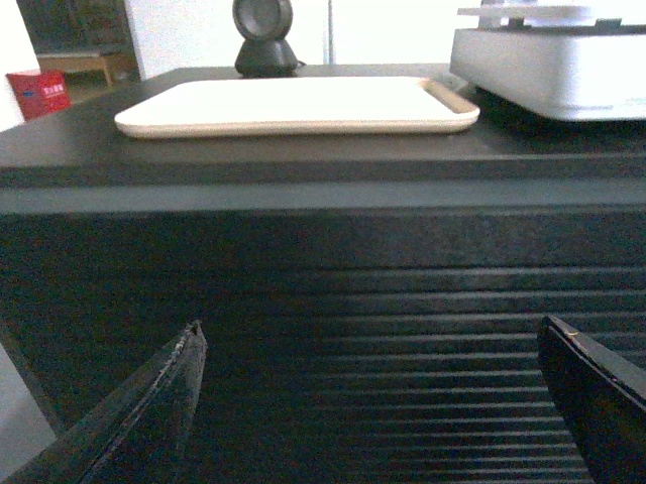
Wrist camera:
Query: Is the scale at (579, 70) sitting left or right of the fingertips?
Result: Right
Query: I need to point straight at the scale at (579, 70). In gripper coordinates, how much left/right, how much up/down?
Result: Right 160 mm; up 37 mm
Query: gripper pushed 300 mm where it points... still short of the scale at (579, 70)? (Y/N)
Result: N
